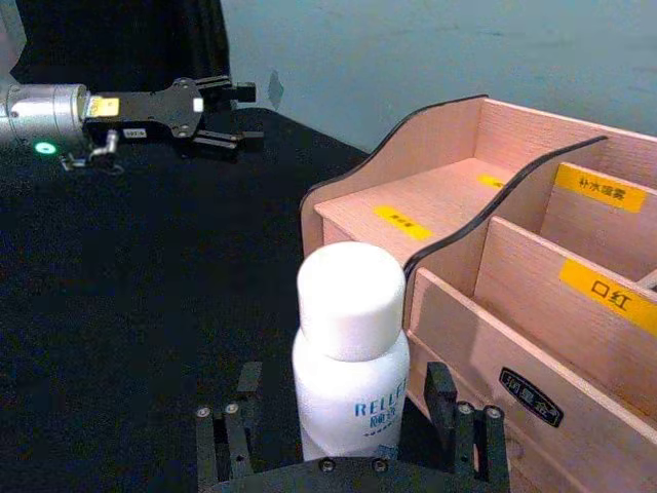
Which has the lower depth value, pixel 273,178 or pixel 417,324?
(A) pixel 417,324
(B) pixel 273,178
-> A
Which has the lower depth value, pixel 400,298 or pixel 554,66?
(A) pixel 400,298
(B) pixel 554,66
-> A
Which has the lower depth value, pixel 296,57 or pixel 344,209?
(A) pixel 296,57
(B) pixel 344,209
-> B
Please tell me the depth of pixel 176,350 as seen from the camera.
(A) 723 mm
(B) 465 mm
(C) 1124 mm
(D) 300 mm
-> D
